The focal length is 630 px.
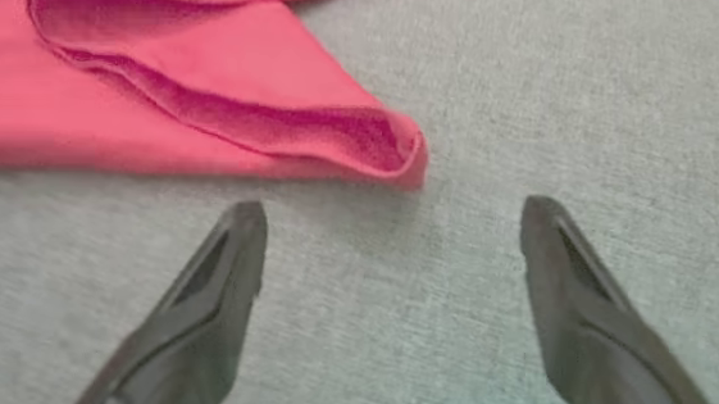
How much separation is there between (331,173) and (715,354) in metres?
0.106

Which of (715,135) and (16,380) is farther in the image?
(715,135)

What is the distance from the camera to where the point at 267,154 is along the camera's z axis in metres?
0.175

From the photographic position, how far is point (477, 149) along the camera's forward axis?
188 mm

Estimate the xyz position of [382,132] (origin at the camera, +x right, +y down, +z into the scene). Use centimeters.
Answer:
(0.6, -1.8, 16.5)

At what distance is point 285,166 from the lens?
0.571 feet

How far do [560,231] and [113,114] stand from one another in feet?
0.452

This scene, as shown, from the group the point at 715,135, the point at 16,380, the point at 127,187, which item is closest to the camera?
the point at 16,380

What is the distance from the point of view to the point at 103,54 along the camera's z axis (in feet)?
0.638

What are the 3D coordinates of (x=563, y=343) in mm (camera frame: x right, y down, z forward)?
(27, 19, 85)

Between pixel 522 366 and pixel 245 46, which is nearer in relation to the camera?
pixel 522 366

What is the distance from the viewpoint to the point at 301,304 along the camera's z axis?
15.5cm

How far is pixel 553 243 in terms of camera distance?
0.306ft

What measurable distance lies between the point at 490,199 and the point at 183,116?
91 millimetres

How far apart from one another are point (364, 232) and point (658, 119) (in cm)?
10.7

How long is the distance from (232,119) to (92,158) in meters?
0.040

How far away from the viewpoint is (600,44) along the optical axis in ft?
0.748

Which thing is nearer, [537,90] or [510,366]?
[510,366]

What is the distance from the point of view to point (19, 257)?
16.3 cm

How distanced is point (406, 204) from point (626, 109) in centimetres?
8.6

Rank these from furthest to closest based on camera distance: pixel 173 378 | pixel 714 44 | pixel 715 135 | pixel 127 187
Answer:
pixel 714 44
pixel 715 135
pixel 127 187
pixel 173 378

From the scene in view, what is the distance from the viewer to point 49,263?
0.530ft

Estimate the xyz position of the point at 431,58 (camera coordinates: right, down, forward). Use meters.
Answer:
(0.025, -0.050, 0.217)
